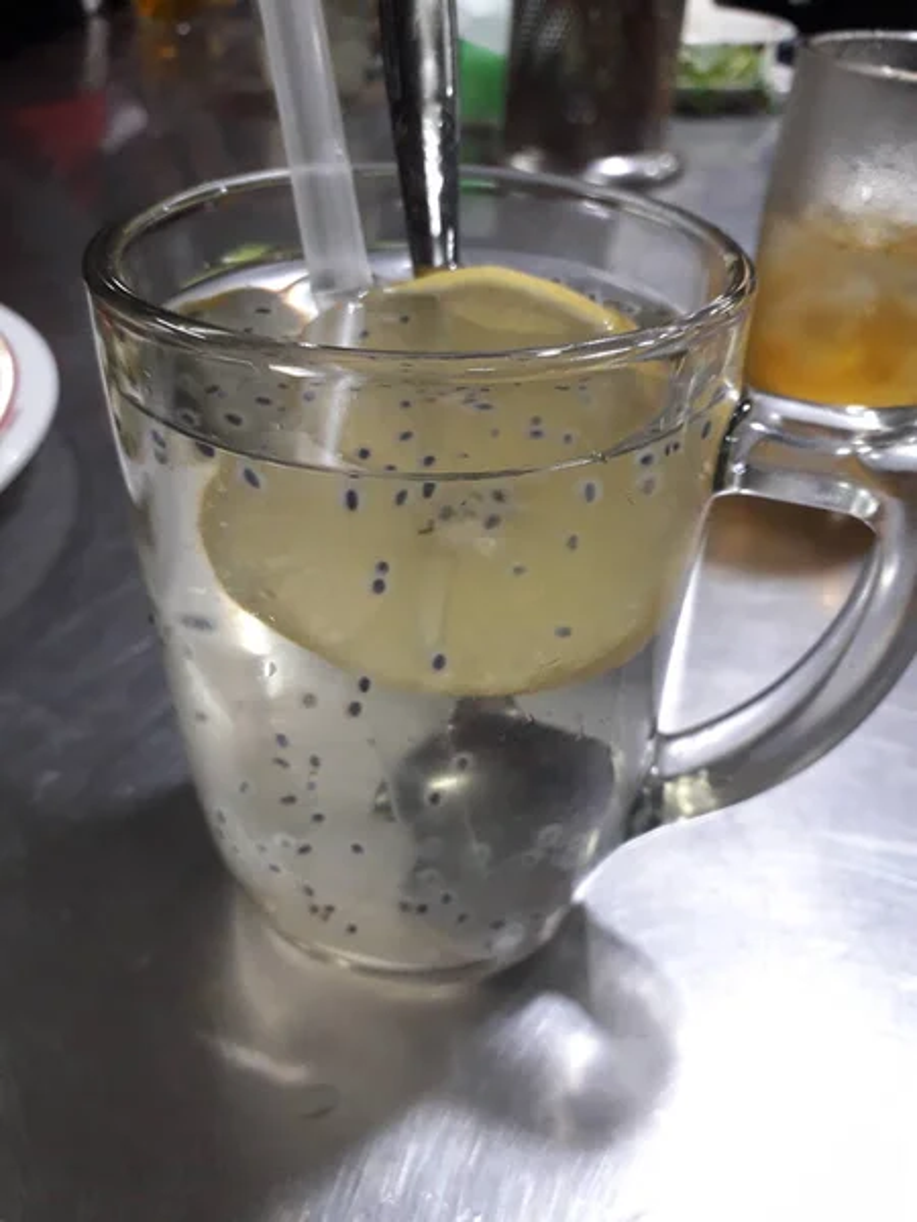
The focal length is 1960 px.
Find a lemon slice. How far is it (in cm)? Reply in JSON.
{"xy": [473, 532], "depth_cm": 23.9}
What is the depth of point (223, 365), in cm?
23.3
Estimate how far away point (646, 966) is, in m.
0.292
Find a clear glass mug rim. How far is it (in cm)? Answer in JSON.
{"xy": [433, 363], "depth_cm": 22.6}
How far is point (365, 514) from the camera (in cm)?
23.8
